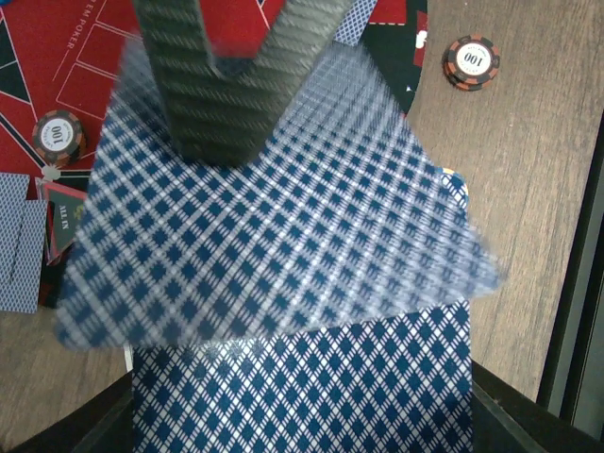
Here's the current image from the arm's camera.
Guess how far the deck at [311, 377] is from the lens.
0.067 meters.
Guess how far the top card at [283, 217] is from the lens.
0.065 meters.
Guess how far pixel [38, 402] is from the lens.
0.277 meters.
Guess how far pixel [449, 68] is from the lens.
0.284 meters.
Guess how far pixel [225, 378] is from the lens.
0.066 meters.
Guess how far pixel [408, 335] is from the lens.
0.067 meters.
